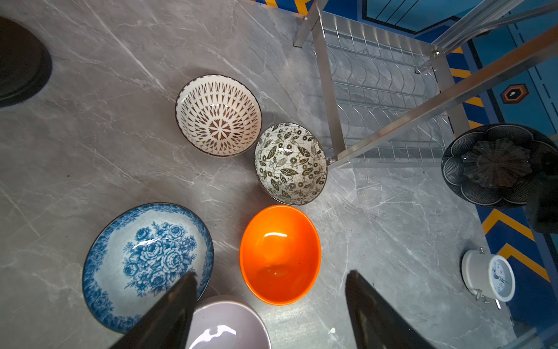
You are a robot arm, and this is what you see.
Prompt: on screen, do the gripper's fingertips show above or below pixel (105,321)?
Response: In the photo, the gripper's fingertips are above pixel (105,321).

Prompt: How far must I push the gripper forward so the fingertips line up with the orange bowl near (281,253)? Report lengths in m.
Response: Roughly 0.142 metres.

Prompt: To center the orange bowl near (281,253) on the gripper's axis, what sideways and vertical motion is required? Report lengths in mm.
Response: You'd move 12 millimetres to the right and 141 millimetres down.

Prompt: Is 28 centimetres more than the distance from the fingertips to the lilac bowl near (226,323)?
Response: Yes

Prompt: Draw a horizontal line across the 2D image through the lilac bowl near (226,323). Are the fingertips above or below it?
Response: In the 2D image, the fingertips are above the lilac bowl near (226,323).

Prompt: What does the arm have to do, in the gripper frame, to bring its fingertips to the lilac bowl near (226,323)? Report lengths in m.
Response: The fingertips will meet the lilac bowl near (226,323) after a gripper-frame move of 0.060 metres to the left, 0.191 metres down and 0.081 metres forward.

